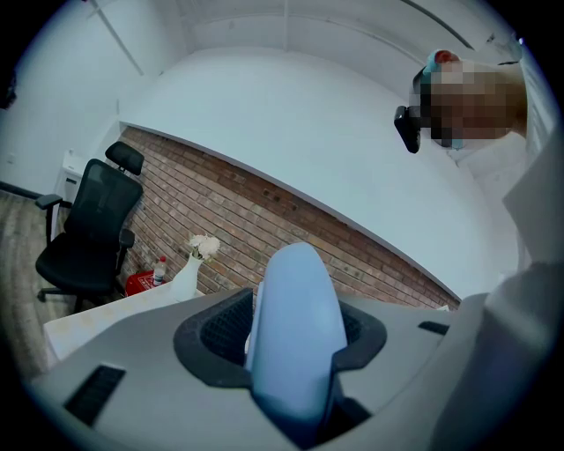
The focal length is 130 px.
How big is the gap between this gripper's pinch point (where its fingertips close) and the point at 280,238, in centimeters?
67.3

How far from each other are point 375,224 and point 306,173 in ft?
1.60

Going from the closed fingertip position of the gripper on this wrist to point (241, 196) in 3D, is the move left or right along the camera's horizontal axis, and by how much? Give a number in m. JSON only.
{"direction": "left", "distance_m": 0.261}

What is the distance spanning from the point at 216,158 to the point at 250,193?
40.3cm

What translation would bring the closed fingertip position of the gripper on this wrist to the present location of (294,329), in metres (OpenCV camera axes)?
(-0.001, 0.006, -0.046)

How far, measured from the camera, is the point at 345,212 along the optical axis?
0.67 meters

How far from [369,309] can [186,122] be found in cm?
134.4

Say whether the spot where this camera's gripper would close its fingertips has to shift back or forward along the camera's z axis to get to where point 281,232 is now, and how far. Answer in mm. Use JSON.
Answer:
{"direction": "forward", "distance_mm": 677}

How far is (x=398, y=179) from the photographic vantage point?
0.71 metres

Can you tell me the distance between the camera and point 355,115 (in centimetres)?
77.4

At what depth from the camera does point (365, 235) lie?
80.3cm

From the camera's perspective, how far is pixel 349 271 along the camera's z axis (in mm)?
765

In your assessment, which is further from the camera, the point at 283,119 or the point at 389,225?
the point at 283,119

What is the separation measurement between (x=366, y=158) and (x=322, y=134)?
0.32 meters

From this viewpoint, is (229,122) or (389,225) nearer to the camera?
(389,225)

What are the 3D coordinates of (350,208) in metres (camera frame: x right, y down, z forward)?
(0.371, -0.085, 0.673)

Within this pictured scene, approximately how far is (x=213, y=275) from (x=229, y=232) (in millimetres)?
282

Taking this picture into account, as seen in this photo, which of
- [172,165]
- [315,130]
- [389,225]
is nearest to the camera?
[389,225]

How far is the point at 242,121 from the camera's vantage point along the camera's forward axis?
0.74 metres

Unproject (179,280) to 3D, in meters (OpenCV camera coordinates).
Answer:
(-0.420, 0.233, 0.443)

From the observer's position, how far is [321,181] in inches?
27.08

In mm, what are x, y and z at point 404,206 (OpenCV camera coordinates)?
(803, -114, 684)

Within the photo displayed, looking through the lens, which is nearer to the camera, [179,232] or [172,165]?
[179,232]

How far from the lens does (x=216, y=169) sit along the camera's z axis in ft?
2.77

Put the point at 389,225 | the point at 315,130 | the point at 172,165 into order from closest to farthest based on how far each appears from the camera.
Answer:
1. the point at 389,225
2. the point at 315,130
3. the point at 172,165

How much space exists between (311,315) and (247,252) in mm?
737

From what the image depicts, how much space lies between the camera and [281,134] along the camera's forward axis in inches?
28.71
